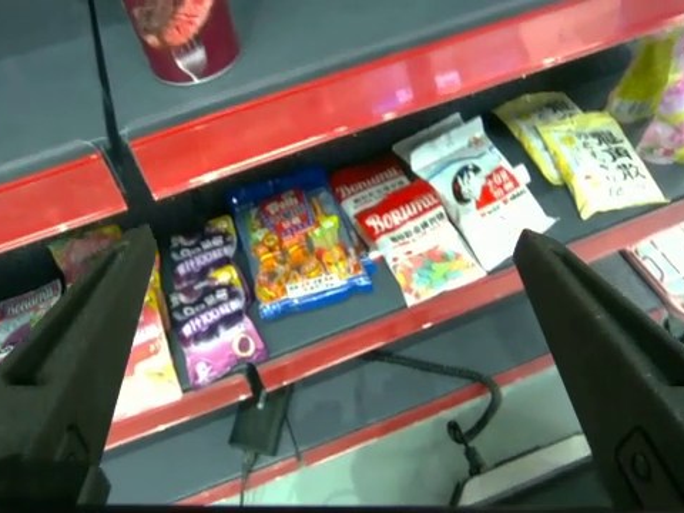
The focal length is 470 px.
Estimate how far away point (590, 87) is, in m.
0.841
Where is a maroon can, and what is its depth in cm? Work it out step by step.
Pixel: (184, 27)
Edges: (141, 42), (237, 42)
Size in pixels = 237 - 141 = 96 px
Actual size ≈ 6.1 cm
Depth = focal length · actual size / size in pixels = 470 · 6.1 / 96 = 29.9 cm
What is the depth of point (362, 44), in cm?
31.0
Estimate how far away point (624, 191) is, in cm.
70.4
